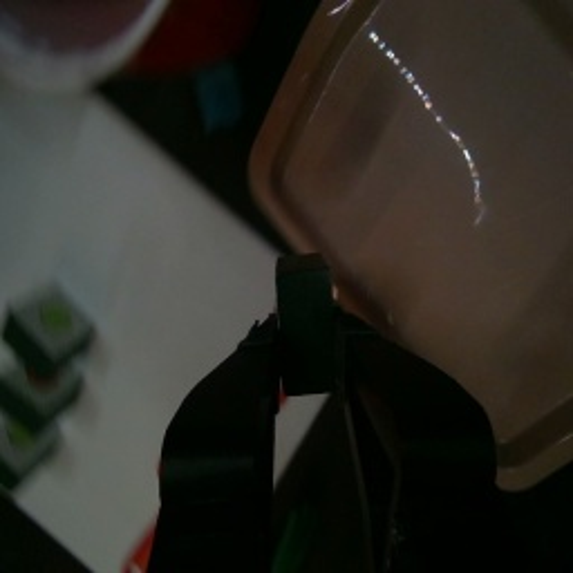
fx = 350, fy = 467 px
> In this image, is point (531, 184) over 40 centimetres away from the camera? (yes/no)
no
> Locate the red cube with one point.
I don't see the red cube anywhere in the frame.
